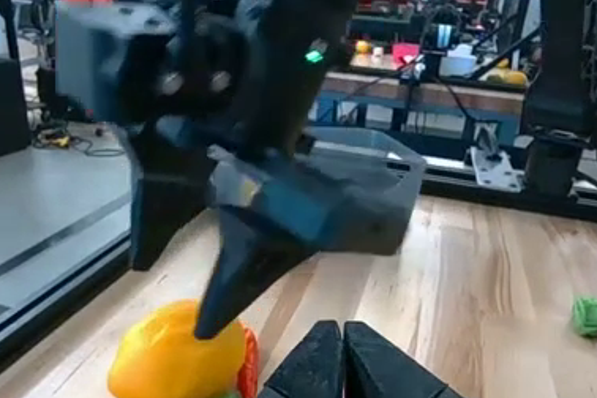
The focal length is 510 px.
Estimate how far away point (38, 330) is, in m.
0.322
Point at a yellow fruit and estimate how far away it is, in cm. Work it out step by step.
Position in the image: (174, 370)
Edges: (126, 336), (232, 387)
Apparent size = sqrt((232 - 126)^2 + (387 - 336)^2) = 118 px
Real size: about 6.3 cm
Distance from the camera = focal length * real size / apparent size = 510 * 6.3 / 118 = 27.2 cm
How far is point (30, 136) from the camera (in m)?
3.545
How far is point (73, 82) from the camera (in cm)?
18.8
